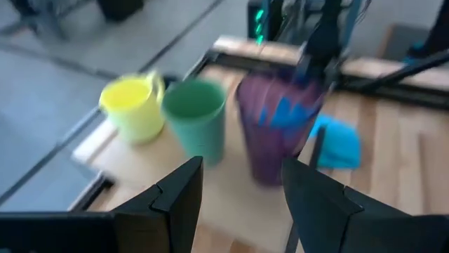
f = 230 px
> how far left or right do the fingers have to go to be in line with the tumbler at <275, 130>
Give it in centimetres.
3.7 centimetres to the right
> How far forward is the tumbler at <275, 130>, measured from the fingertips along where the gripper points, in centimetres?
around 10.8 centimetres
